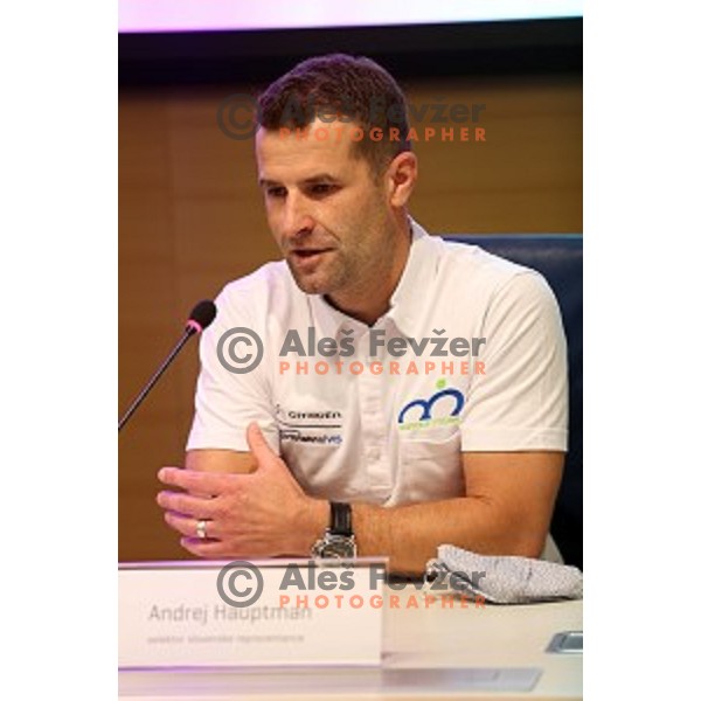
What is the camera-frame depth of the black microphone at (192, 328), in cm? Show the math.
Edge pixels: (208, 299), (119, 432)
Real size parallel to the image plane: about 17.2 cm
Size in the image = sqrt((208 - 119)^2 + (432 - 299)^2) = 160 px
Focal length: about 3230 px
Distance = focal length * real size / size in the image = 3230 * 17.2 / 160 = 347.2 cm
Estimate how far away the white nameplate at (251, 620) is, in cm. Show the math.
Edge pixels: (118, 615), (385, 612)
Real size parallel to the image plane: about 27.3 cm
Size in the image = sqrt((385 - 118)^2 + (615 - 612)^2) = 267 px
Distance = focal length * real size / size in the image = 3230 * 27.3 / 267 = 330.3 cm
